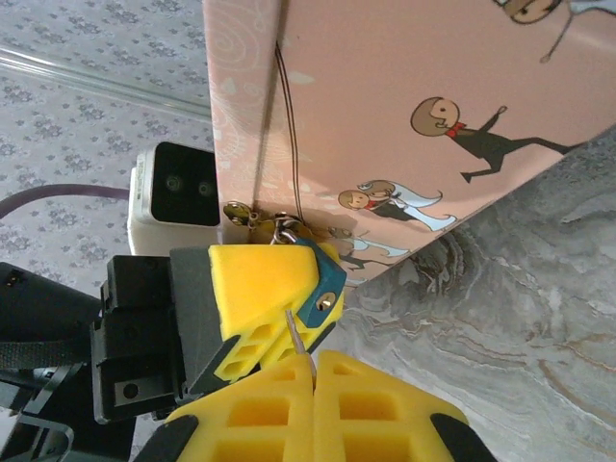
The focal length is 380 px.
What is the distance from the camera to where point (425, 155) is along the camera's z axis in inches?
3.72

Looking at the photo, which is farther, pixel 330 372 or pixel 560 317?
pixel 560 317

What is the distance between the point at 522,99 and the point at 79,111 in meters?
0.897

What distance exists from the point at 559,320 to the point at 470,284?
0.170 feet

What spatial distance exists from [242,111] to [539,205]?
0.473 feet

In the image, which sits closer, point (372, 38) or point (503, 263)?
point (372, 38)

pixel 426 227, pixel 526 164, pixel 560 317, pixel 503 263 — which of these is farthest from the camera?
pixel 503 263

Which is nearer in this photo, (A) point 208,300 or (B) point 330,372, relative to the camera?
(B) point 330,372

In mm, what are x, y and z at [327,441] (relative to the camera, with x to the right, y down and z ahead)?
(3, 32, 57)

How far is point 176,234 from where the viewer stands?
193 millimetres

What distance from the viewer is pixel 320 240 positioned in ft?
0.523

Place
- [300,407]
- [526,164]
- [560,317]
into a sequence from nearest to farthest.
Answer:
[300,407] → [526,164] → [560,317]

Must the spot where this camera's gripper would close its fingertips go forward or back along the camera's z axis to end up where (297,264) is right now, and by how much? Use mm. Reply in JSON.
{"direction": "forward", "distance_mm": 37}

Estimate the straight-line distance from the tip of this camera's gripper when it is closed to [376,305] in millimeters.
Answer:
198

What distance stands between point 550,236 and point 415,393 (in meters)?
0.129

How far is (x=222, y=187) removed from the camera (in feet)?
0.436

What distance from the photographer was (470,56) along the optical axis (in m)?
0.068

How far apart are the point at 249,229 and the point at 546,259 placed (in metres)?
0.130

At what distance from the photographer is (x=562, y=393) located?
0.482 feet

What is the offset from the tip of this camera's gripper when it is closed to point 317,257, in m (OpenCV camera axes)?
(0.002, -0.026, 0.041)

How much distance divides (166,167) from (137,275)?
55 mm

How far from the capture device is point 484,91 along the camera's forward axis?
0.240ft

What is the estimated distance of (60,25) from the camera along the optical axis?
66.4 centimetres

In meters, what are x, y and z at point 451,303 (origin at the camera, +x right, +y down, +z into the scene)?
(0.080, 0.041, 0.211)

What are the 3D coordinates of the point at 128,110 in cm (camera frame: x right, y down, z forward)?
(-39.1, -26.3, 80.8)

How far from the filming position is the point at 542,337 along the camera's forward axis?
15.8 centimetres

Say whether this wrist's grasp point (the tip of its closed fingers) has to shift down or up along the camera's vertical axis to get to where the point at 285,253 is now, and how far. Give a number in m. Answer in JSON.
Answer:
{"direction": "up", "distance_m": 0.028}
